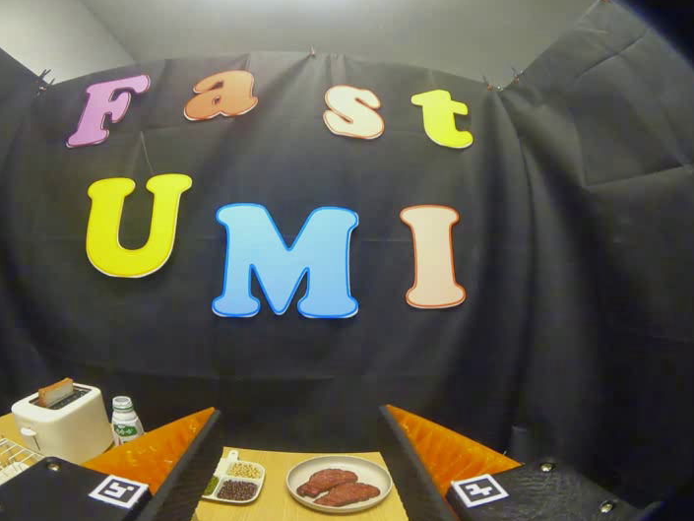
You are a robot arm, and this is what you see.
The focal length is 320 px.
[INFO] nearer the camera, the spot at pixel [509, 316] or the toaster at [62, 423]: The toaster at [62, 423]
[INFO] measured depth of the spot at pixel [247, 378]: 26.8 inches
[INFO] depth to the spot at pixel [265, 147]: 30.5 inches
[INFO] the spot at pixel [265, 147] → the toaster at [62, 423] length: 33.0 inches
[INFO] the spot at pixel [145, 367] depth value: 24.9 inches
[INFO] depth at the spot at pixel [503, 426]: 29.0 inches
